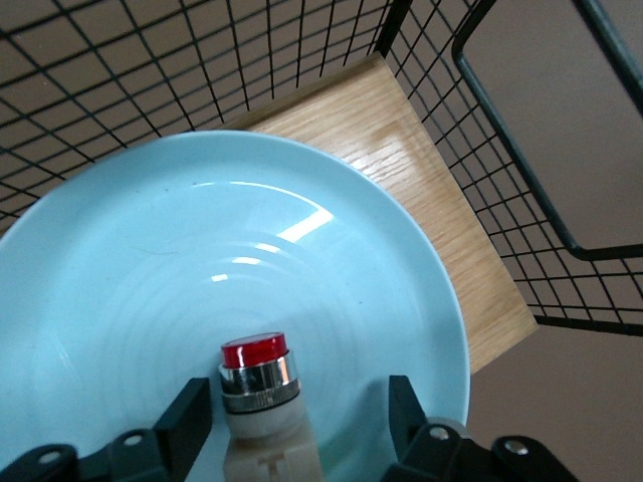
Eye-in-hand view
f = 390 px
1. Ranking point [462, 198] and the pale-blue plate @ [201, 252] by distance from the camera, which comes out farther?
point [462, 198]
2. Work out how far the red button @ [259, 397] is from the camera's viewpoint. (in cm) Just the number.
13.3
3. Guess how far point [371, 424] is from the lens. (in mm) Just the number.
158
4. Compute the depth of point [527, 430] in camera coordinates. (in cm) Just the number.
34.7
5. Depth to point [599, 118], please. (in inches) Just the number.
15.6
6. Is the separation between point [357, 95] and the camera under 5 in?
No
